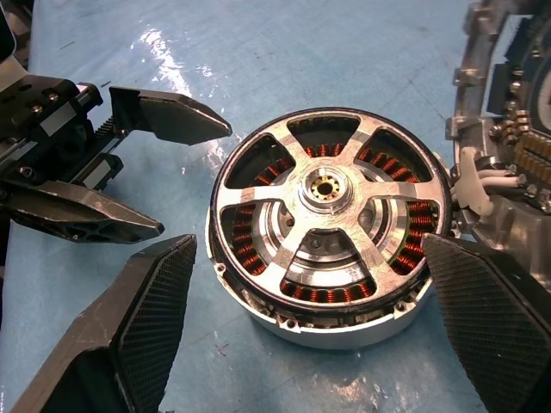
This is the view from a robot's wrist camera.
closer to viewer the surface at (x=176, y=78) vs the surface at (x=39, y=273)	The surface at (x=39, y=273)
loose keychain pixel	Not visible
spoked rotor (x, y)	(x=297, y=150)
